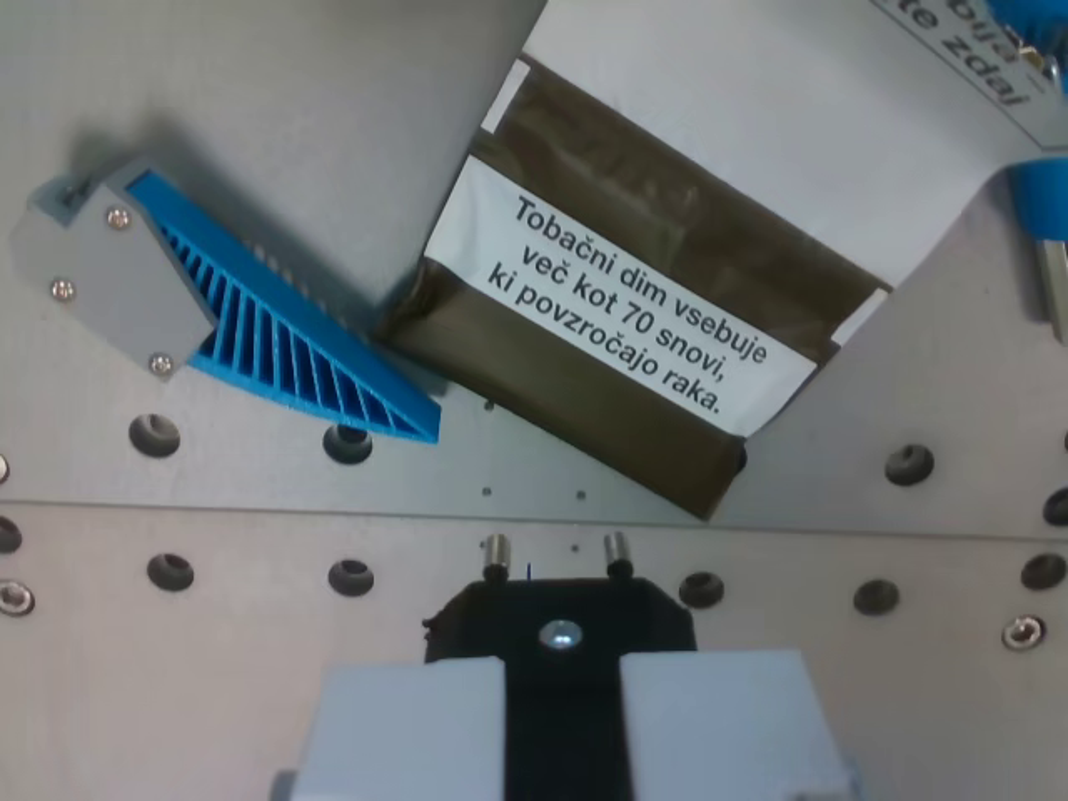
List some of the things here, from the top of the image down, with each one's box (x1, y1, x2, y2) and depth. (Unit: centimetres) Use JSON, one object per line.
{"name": "brown tobacco pouch", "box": [377, 60, 886, 517], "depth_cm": 33.7}
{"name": "blue ribbed plastic finger", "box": [128, 172, 441, 442], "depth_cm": 33.0}

